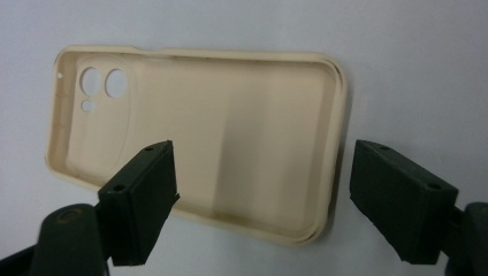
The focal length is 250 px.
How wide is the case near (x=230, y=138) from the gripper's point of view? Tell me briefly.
Probably around 3.5 inches.
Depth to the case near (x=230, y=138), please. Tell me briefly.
5.0 inches, roughly.
